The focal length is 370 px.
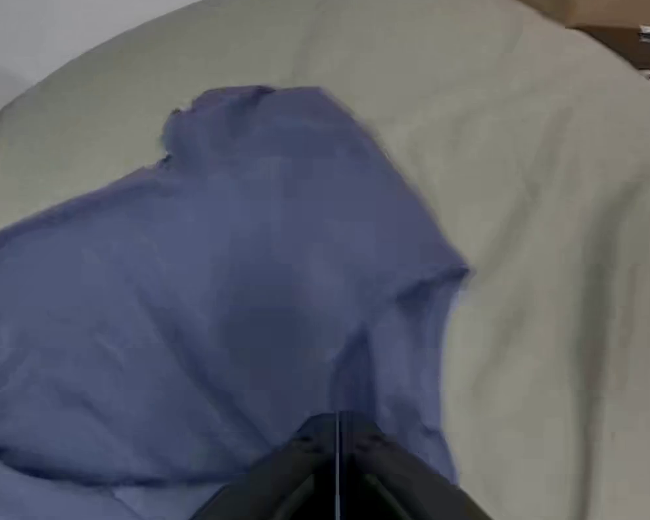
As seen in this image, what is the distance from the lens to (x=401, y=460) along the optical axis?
78 millimetres

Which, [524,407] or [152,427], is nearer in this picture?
[524,407]

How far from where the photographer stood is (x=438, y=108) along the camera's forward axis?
319 millimetres

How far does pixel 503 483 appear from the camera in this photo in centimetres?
15.0

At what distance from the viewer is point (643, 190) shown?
8.84 inches

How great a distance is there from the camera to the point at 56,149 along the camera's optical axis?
0.472 m

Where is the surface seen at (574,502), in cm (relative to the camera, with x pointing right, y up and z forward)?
(12.5, -12.2, 13.4)

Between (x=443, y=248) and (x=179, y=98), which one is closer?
(x=443, y=248)

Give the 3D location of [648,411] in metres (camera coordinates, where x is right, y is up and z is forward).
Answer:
(0.180, -0.085, 0.145)

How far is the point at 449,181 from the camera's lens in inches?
10.45

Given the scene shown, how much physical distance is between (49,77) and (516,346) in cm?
125.1

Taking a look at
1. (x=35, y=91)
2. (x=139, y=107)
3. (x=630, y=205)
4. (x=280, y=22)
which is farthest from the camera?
(x=35, y=91)

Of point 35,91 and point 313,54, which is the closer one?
point 313,54

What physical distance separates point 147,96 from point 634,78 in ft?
2.132

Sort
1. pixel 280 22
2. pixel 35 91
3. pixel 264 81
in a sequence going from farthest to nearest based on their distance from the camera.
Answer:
pixel 35 91 > pixel 280 22 > pixel 264 81

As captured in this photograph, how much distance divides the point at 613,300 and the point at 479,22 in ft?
1.415

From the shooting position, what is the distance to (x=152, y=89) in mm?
488

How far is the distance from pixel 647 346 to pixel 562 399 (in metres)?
0.069

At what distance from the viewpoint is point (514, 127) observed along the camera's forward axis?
0.287 m

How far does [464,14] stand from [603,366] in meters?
0.508

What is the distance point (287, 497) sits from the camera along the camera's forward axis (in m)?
0.067

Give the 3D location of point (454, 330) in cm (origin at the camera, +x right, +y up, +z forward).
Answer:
(7.4, -4.0, 20.3)

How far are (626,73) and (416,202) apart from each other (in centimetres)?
35.9
